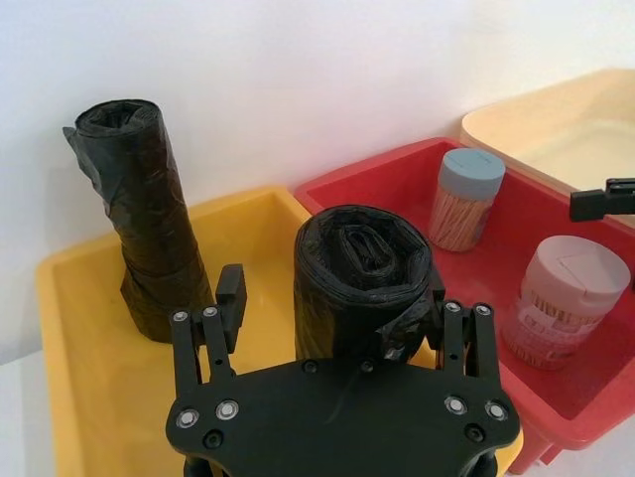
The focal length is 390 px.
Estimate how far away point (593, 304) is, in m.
0.220
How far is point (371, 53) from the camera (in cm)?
31.0
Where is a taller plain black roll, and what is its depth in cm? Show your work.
Position in the image: (362, 293)
Opposite edges: (295, 281), (428, 284)
Size in the image = sqrt((428 - 295)^2 + (284 - 281)^2) = 133 px
Physical size ≈ 4.5 cm
Depth = focal length * physical size / size in the image = 390 * 4.5 / 133 = 13.2 cm
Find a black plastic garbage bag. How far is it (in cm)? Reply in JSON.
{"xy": [120, 143], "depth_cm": 19.5}
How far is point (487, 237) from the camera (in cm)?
36.4
